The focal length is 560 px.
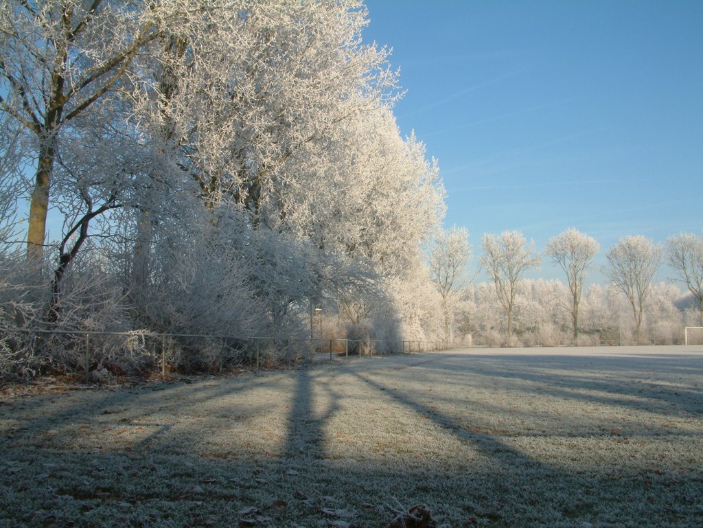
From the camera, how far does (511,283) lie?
66000 mm

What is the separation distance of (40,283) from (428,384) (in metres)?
7.37

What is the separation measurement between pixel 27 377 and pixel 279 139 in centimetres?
983

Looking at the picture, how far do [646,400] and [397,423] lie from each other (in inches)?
184

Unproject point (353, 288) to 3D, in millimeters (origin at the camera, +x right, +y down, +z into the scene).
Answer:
(84, 841, 19547)

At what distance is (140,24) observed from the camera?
37.3 feet

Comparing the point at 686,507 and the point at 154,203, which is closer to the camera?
the point at 686,507

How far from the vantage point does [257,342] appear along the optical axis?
1406 centimetres

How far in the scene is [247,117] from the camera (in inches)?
581

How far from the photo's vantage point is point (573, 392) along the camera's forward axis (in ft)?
32.6

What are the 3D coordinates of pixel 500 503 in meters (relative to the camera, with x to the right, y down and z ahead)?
(0.89, 1.43, 3.33)

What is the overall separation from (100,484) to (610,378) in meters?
12.3

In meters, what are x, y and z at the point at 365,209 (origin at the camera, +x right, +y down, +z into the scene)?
(0.69, -2.69, 27.34)

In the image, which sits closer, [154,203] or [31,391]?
[31,391]

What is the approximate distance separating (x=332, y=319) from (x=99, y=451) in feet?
72.6

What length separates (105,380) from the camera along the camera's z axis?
928 cm

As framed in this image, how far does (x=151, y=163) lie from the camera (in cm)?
1031

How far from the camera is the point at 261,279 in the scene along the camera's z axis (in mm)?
15742

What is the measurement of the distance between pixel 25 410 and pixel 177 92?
9.91 meters

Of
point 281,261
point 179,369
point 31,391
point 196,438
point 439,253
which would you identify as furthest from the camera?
point 439,253

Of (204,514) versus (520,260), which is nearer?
(204,514)

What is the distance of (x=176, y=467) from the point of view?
395cm

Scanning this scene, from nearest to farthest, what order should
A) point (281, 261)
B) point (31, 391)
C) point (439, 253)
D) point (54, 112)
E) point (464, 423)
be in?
point (464, 423) < point (31, 391) < point (54, 112) < point (281, 261) < point (439, 253)
